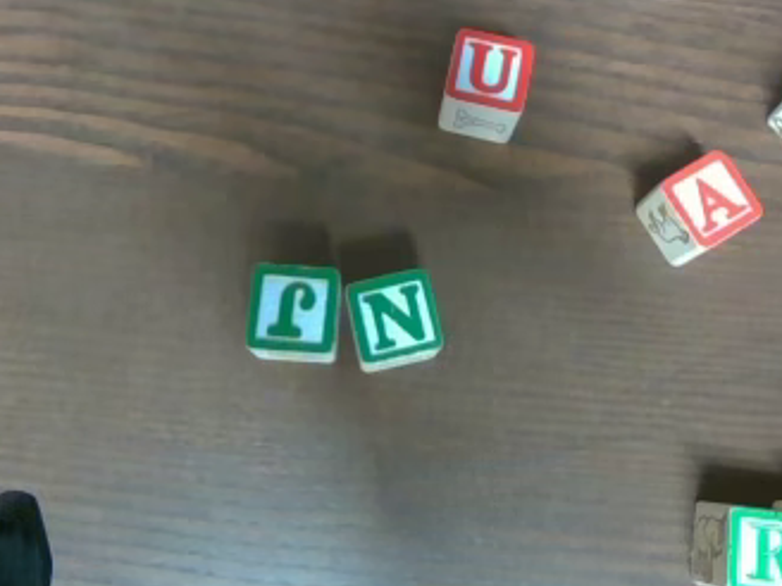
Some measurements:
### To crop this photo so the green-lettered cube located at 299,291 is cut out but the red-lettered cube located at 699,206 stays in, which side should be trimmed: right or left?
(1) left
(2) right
1

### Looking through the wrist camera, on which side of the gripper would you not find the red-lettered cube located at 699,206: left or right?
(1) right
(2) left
2

